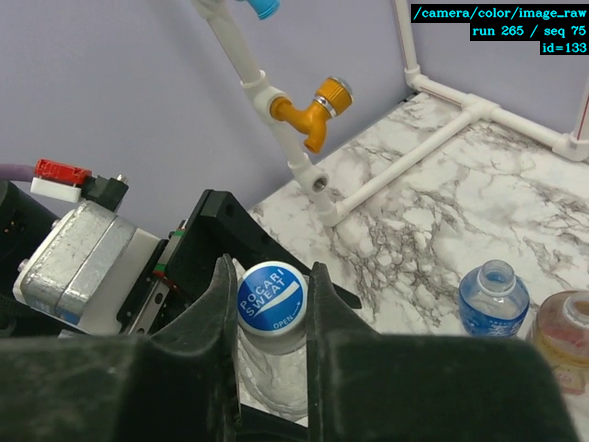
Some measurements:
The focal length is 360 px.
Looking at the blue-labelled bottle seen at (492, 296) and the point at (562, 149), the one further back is the point at (562, 149).
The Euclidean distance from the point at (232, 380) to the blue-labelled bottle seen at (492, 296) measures 0.305 metres.
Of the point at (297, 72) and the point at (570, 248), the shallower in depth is the point at (570, 248).
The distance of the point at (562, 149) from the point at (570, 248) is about 0.174 metres.
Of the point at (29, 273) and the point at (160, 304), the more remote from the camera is the point at (160, 304).
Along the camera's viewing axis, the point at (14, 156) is 0.551 metres out.
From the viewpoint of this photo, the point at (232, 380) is 0.094 metres away.
